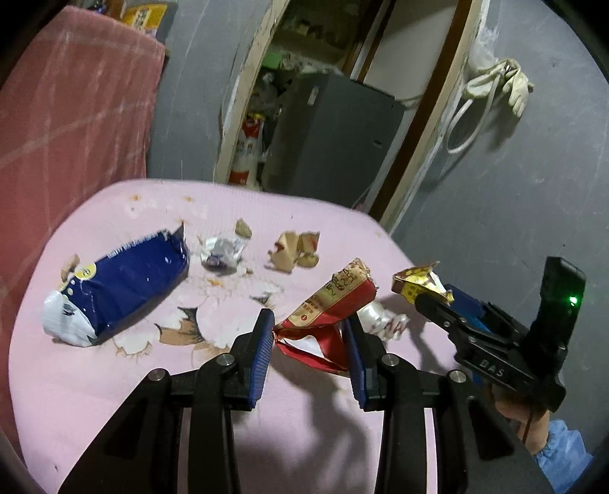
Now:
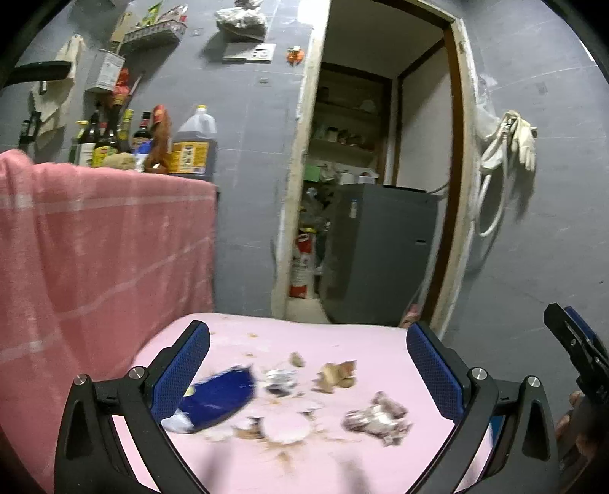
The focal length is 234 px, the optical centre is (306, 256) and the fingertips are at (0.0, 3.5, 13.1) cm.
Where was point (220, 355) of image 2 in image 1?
[142, 223]
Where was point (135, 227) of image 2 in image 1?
[61, 66]
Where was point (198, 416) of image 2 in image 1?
[105, 313]
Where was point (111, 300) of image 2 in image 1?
[17, 163]
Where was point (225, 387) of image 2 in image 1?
[144, 263]
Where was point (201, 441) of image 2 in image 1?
[111, 357]
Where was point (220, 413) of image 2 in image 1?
[137, 305]
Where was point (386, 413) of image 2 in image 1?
[372, 302]
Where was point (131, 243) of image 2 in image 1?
[51, 87]
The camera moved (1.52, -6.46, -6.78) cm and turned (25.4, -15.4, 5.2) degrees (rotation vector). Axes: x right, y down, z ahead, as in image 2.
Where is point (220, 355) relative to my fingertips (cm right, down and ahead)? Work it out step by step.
Match in image 1: (142, 223)
Lens distortion: too large to triangulate
Depth ≈ 28.8 cm
Right of the camera ≈ -11.9 cm
Down from the camera ≈ 13.8 cm
From the fingertips = (right, down, depth) - fingertips = (-11.9, 13.8, 28.8) - (0.0, 3.5, 13.1) = (-11.9, 10.3, 15.7) cm
Would closing now pinch that exact spot? no
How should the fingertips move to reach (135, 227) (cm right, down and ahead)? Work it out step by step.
Match in image 1: (61, 66)
Lens distortion: too large to triangulate
Depth ≈ 24.9 cm
Right of the camera ≈ -22.7 cm
Down from the camera ≈ -3.9 cm
From the fingertips = (right, down, depth) - fingertips = (-22.7, -3.9, 24.9) - (0.0, 3.5, 13.1) = (-22.7, -7.4, 11.8) cm
Would closing now pinch that exact spot? no
